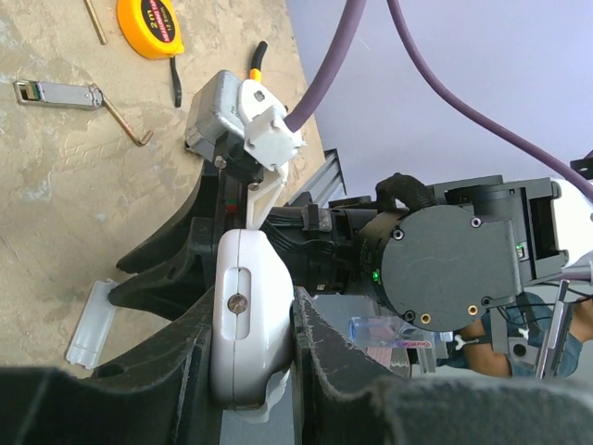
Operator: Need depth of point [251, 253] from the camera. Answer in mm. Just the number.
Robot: 115
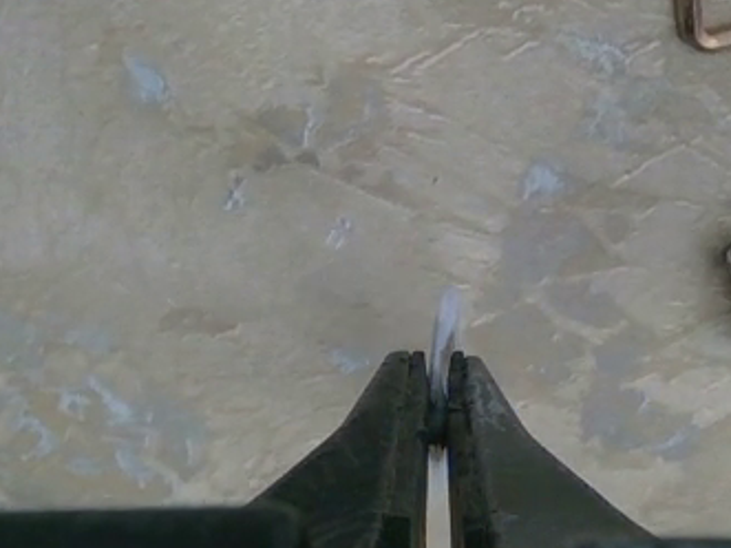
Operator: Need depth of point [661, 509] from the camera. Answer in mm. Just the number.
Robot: 242
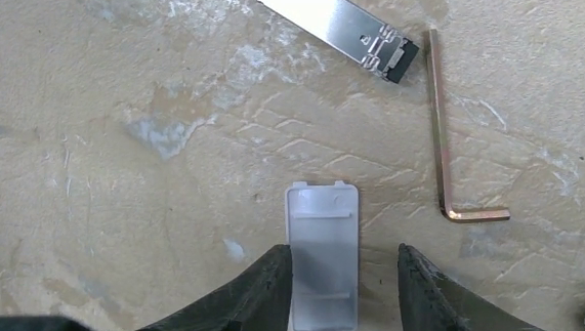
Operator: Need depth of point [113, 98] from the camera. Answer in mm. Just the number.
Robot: 160
